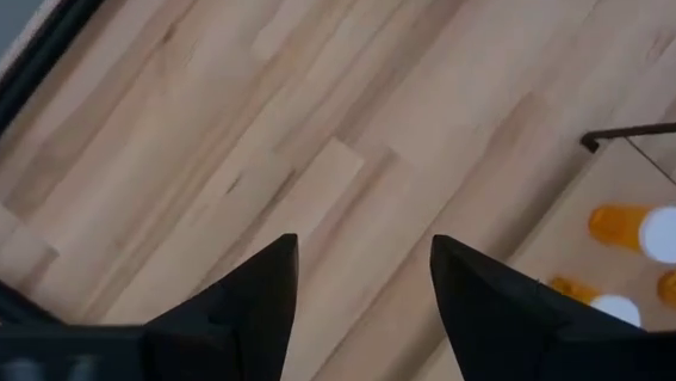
- depth of the spot at pixel (155, 88)
I need it in centimetres. Number only.
= 37.1
- Is the spot at pixel (208, 172) further away from the camera than the spot at pixel (264, 326)? True or false?
= true
- Report the depth value at the spot at pixel (636, 257). I need it in centimetres. Number only.
= 38.2
- does the spot at pixel (97, 20) exceed 47 cm in distance from the camera
True or false?
= false
- What distance separates the spot at pixel (49, 2) from the spot at pixel (264, 326)? I need it in centimetres. Number only.
= 41.9
